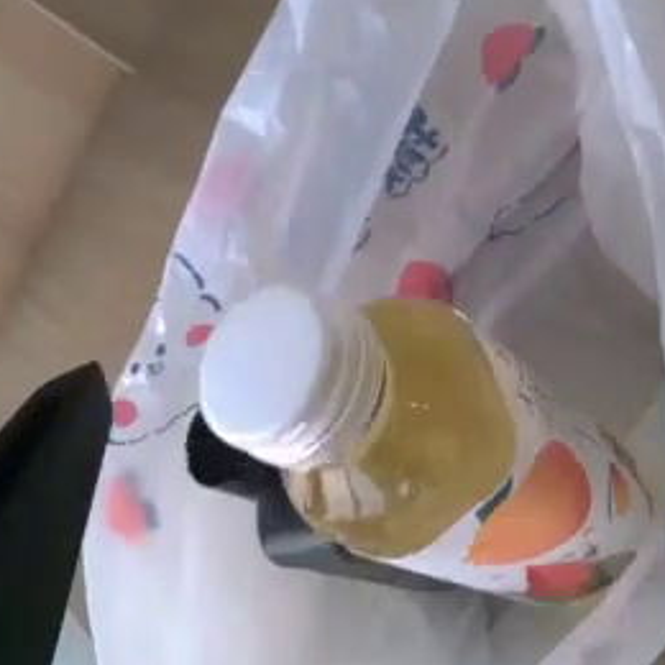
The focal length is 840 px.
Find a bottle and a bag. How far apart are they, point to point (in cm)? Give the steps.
Bottle: at (464, 482), depth ≈ 21.3 cm
Bag: at (528, 147), depth ≈ 34.7 cm
Gap in the image plane ≈ 13.7 cm
Depth gap = 34.7 − 21.3 = 13.4 cm
Total distance = √(gap in the image plane² + depth gap²) = √(13.7² + 13.4²) = 19.2 cm
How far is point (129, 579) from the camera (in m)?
0.326
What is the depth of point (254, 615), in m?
0.358
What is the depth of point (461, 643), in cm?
33.0
